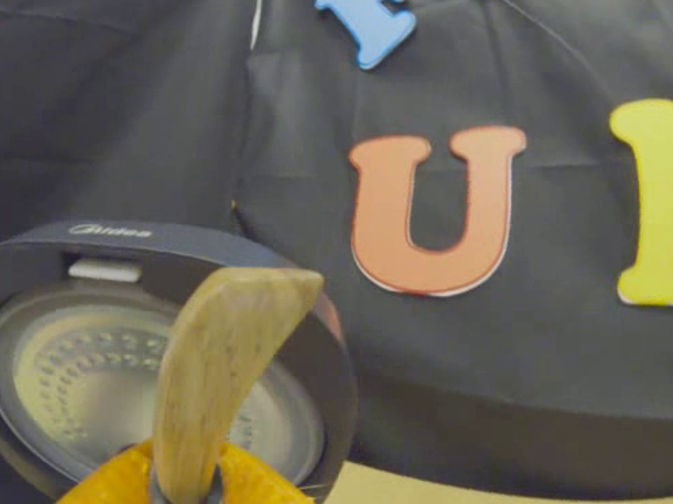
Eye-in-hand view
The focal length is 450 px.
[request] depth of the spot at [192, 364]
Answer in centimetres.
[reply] About 8.7 centimetres.
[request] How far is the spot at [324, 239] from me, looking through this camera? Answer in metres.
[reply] It's about 0.903 metres away.
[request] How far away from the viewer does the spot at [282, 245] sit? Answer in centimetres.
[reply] Roughly 95.9 centimetres from the viewpoint.
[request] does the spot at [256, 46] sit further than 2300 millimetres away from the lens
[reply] Nope.
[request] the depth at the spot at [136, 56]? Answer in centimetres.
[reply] Close to 87.6 centimetres.
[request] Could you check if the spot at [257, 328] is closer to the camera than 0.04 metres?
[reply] Nope.
